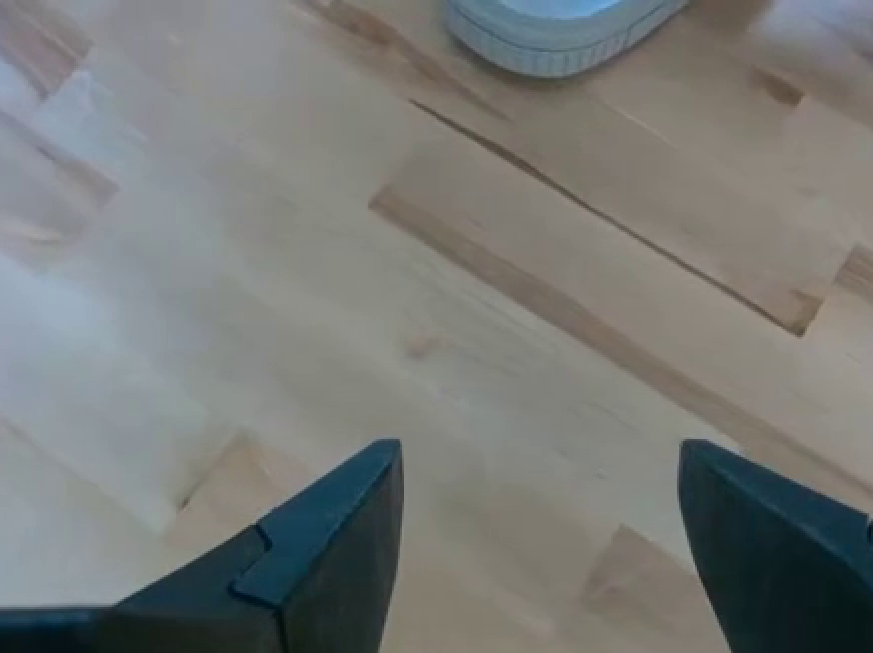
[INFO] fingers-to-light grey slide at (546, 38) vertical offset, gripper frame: up 3.2 inches
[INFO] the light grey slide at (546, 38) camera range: 8.8 inches
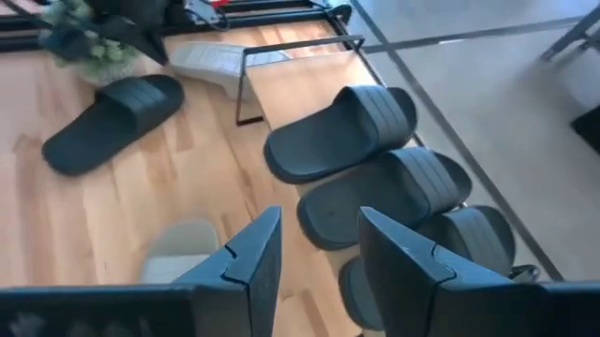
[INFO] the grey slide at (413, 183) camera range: 13.7 inches
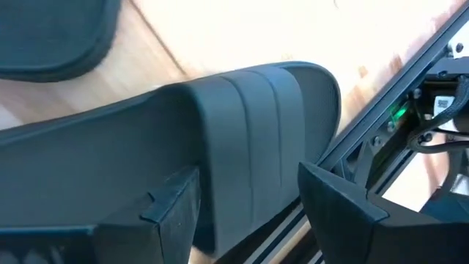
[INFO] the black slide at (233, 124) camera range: 4.5 inches
